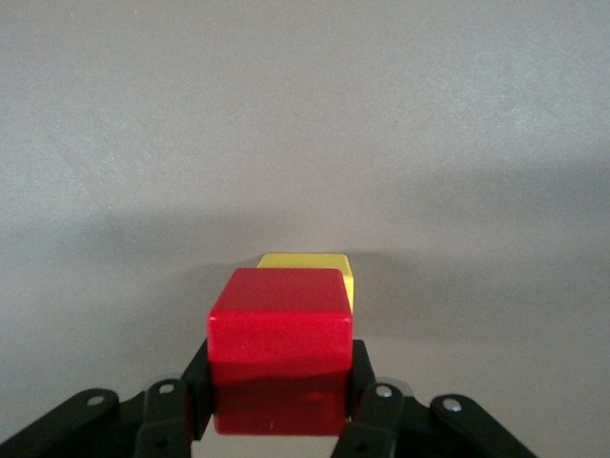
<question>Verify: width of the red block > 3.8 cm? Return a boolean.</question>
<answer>true</answer>
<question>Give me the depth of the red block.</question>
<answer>12.8 cm</answer>
